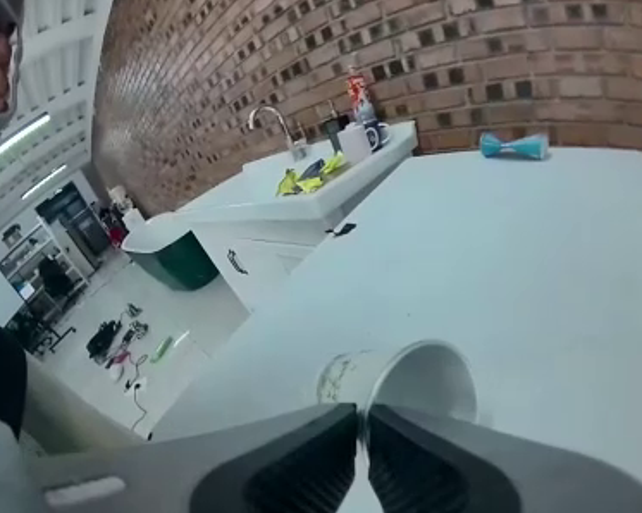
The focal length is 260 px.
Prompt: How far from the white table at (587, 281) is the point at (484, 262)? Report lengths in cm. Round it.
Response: approx. 11 centimeters

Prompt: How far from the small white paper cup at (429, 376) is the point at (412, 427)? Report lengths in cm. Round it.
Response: approx. 5 centimeters

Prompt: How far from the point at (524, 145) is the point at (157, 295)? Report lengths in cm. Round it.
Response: approx. 320 centimeters

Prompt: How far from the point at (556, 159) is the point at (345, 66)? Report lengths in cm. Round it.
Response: approx. 70 centimeters

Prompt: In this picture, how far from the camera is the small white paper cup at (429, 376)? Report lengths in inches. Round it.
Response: approx. 5 inches

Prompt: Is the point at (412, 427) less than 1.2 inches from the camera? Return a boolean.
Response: false

